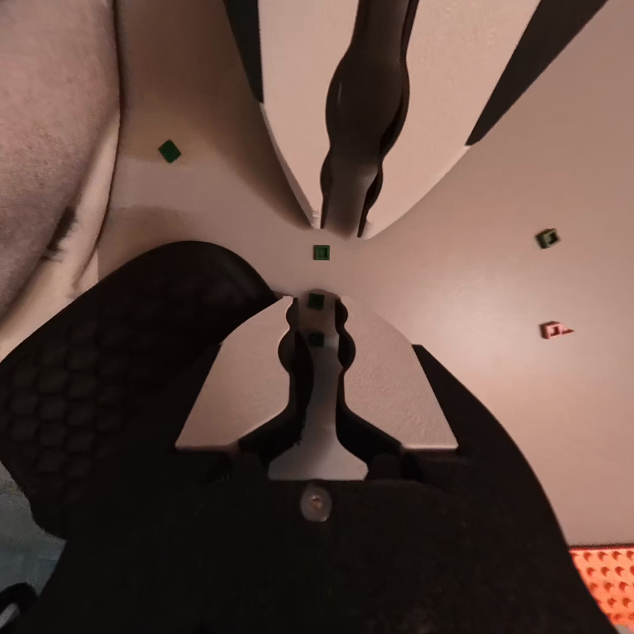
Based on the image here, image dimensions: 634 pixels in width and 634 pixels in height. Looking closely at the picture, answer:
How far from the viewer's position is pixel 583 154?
13.7 centimetres

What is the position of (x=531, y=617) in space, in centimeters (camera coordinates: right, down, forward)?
(3.0, 4.3, 3.8)

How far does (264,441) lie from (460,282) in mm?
132

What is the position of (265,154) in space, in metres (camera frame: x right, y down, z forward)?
(-0.027, -0.087, 0.142)

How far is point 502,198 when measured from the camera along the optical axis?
0.141m

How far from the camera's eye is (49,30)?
4.11 inches

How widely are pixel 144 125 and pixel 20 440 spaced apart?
0.603 ft

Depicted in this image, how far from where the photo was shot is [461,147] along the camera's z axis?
8.5cm

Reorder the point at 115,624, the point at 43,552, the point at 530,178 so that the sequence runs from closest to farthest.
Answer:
1. the point at 115,624
2. the point at 530,178
3. the point at 43,552

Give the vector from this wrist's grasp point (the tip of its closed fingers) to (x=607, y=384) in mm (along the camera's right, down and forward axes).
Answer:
(163, 46, 5)

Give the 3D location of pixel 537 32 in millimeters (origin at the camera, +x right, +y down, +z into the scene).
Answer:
(52, -67, 63)

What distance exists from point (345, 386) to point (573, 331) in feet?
0.481

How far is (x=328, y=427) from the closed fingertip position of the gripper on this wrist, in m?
0.076

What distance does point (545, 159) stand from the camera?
0.138 meters

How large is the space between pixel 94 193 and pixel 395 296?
16.6cm

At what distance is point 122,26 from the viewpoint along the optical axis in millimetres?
138

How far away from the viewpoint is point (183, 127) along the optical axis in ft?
0.467

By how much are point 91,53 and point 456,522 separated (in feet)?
0.683

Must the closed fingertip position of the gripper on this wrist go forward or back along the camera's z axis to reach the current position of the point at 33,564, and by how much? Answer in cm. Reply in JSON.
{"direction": "forward", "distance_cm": 87.1}

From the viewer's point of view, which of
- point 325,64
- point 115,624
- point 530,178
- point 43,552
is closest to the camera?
point 115,624

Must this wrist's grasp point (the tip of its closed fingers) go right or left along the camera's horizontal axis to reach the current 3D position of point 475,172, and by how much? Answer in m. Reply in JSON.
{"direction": "right", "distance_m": 0.083}

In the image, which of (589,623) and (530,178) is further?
(530,178)

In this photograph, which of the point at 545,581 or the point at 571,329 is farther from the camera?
the point at 571,329

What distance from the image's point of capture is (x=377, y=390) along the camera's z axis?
7.7 centimetres

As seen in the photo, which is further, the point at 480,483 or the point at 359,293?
the point at 359,293

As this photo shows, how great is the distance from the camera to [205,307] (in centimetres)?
13.5

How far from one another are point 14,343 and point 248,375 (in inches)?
6.87
